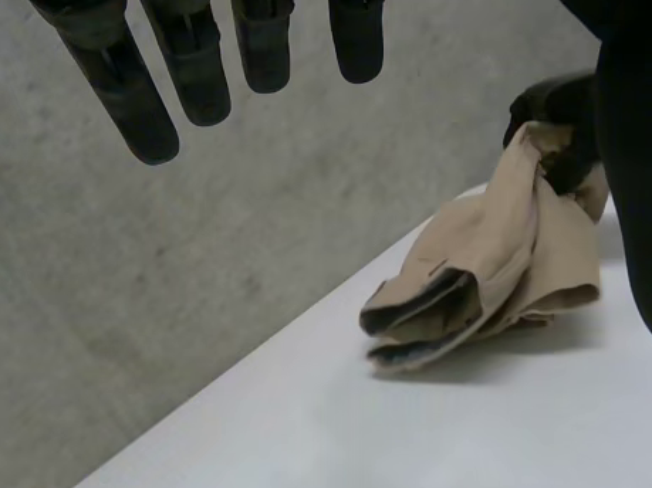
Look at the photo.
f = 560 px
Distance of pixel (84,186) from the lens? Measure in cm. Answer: approximately 63.9 centimetres
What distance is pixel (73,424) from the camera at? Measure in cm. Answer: approximately 61.1 centimetres
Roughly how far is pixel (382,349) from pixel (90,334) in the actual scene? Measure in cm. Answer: approximately 33.6 centimetres
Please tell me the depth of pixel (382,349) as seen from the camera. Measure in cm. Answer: approximately 50.0 centimetres
